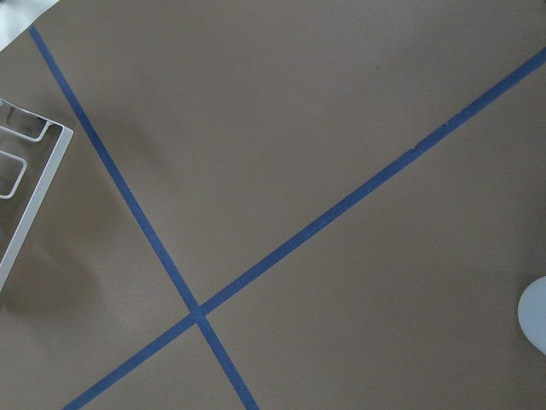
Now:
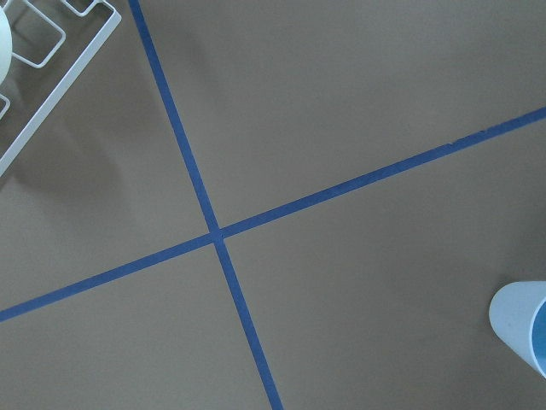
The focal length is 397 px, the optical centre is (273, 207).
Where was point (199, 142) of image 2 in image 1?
[161, 223]
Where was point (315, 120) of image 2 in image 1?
[267, 169]
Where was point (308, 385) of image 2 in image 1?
out of view
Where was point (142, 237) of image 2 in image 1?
[127, 336]
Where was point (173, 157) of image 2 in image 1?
[141, 246]
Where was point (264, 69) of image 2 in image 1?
[207, 136]
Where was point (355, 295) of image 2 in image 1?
[359, 342]
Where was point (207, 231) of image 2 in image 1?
[188, 312]
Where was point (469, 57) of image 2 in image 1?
[404, 59]
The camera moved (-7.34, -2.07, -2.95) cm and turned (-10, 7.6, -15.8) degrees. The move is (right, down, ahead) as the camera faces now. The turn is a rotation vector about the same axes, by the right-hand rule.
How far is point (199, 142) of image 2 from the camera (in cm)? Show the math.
In image 1: (161, 223)
Lens distortion: small
With the camera's turn undone = (161, 223) rotated by (10, -7.6, 15.8) degrees = (110, 112)
Parallax in x = 110 - 199 = -89 px
Pixels from centre = 110 - 273 = -163 px
Depth = (focal length * move right - pixels from centre * move ahead) / parallax = (397 * (-7.34) - (-163) * (-2.95)) / (-89) = (-2913.98 - 480.85) / (-89) = -3394.83 / (-89) = 38.1 cm
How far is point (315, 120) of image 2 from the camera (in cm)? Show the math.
In image 1: (267, 169)
Lens distortion: small
With the camera's turn undone = (267, 169) rotated by (10, -7.6, 15.8) degrees = (234, 90)
Parallax in x = 234 - 315 = -81 px
Pixels from centre = 234 - 273 = -39 px
Depth = (focal length * move right - pixels from centre * move ahead) / parallax = (397 * (-7.34) - (-39) * (-2.95)) / (-81) = (-2913.98 - 115.05) / (-81) = -3029.03 / (-81) = 37.4 cm
